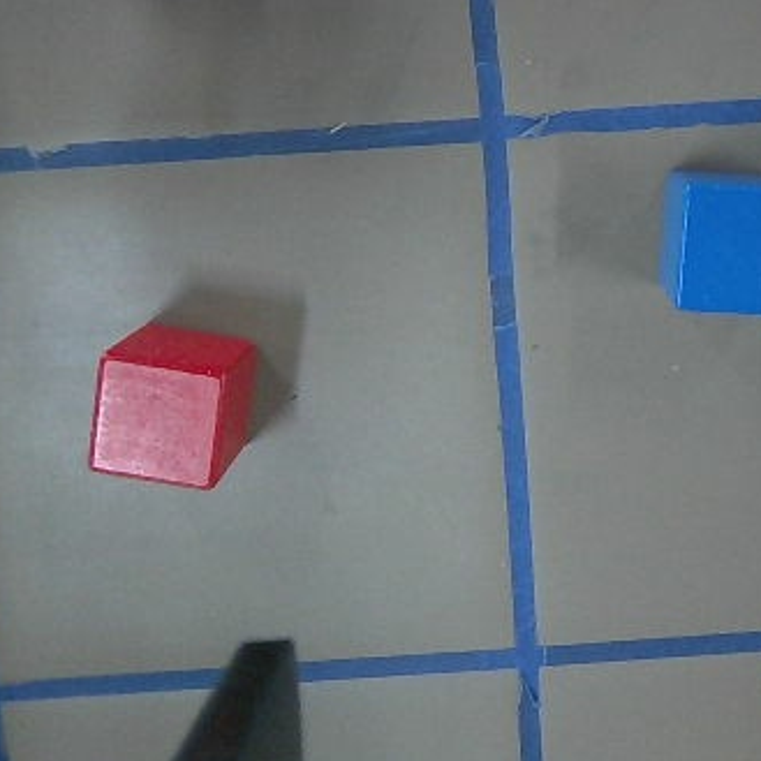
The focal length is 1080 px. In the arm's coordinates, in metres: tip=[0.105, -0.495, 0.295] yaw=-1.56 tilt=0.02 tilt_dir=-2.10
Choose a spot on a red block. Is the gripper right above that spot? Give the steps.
Red block: pixel (172, 415)
Going straight down, the gripper lands at: (555, 320)
Gap right in the picture ~ -0.149 m
Gap up in the picture ~ -0.024 m
Picture right, in the arm's axes = (cos(yaw), sin(yaw)) = (cos(-1.56), sin(-1.56)) = (0.011, -1.000)
Picture up, in the arm's axes = (-sin(yaw), cos(yaw)) = (1.000, 0.011)
Move = gap right * picture right + gap up * picture up = -0.149 * (0.011, -1.000) + (-0.024) * (1.000, 0.011) = (-0.026, 0.149) m
Goal = tip + move = (0.105, -0.495) + (-0.026, 0.149) = (0.079, -0.346) m
Distance to move = sqrt((-0.026)**2 + 0.149**2) = 0.151 m
Lined up (within 0.02 m)? 0.151 >= 0.02, so no
